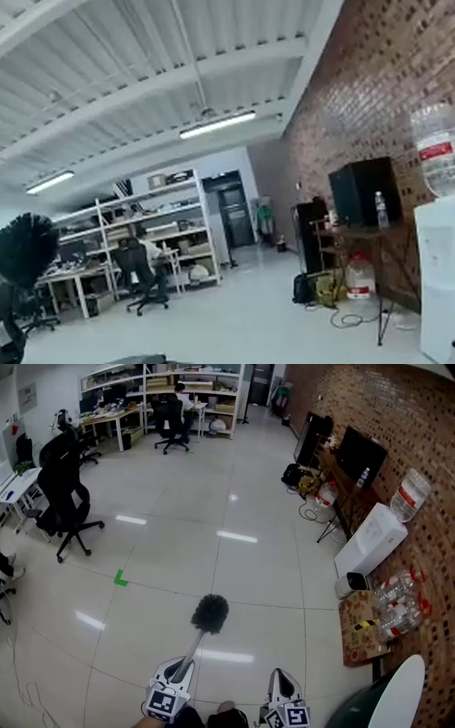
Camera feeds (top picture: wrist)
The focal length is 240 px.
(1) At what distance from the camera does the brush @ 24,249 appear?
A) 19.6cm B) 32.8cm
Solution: A) 19.6cm
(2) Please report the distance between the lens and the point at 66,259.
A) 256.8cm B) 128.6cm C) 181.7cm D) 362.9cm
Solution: D) 362.9cm
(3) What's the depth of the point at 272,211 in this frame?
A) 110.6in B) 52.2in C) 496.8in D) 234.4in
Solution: D) 234.4in
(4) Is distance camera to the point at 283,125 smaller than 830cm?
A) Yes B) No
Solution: A) Yes
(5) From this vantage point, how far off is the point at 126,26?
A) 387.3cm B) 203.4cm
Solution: B) 203.4cm
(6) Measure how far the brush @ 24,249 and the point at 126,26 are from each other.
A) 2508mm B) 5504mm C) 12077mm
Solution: A) 2508mm
